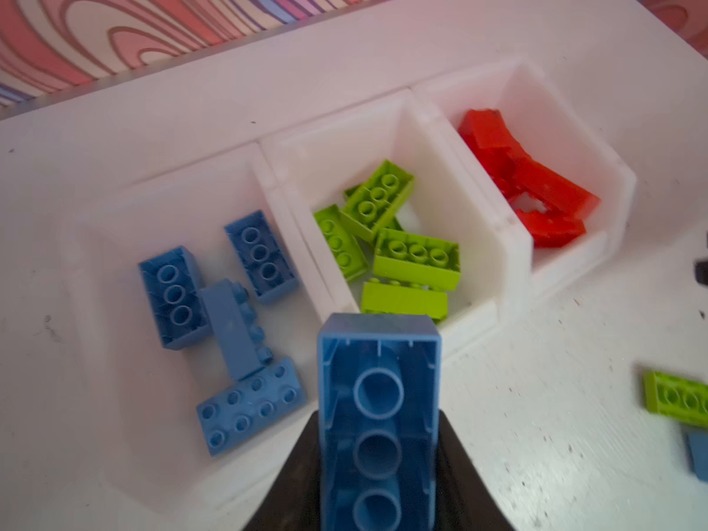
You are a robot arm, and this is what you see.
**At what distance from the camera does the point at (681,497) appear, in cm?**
21.1

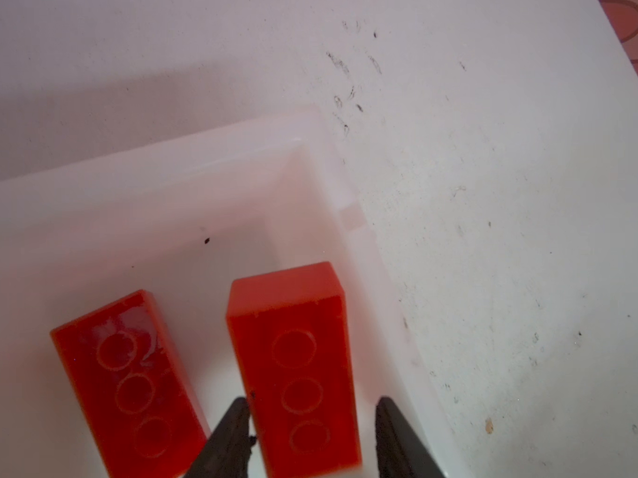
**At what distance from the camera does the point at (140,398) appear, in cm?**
11.3

